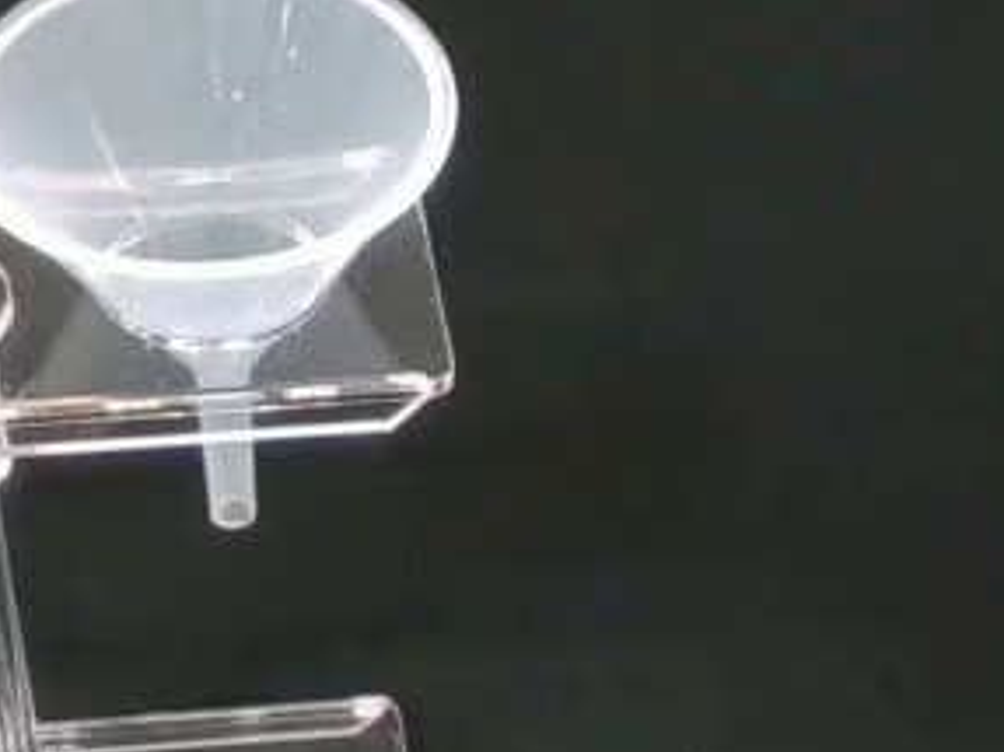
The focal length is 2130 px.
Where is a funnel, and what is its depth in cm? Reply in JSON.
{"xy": [204, 145], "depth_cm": 40.5}
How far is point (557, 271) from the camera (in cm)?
71.3
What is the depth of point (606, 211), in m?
0.735
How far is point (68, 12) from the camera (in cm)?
39.5
